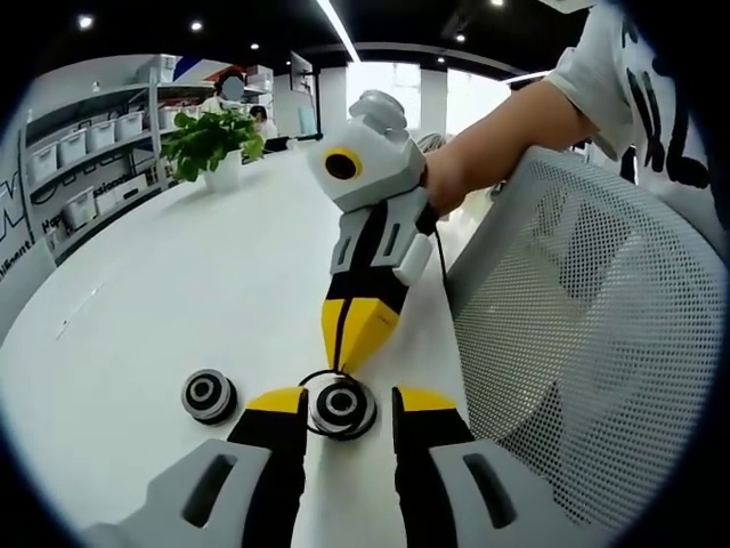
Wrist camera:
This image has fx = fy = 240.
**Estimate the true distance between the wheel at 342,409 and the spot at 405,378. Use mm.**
59 millimetres or so.

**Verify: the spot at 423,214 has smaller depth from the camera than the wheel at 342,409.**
No.

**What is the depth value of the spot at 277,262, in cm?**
It's roughly 30.0 centimetres from the lens.

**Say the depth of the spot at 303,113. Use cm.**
The camera is 161.5 centimetres from the spot at 303,113.

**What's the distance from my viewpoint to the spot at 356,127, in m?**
I'd estimate 0.136 metres.

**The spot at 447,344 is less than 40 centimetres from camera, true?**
Yes.

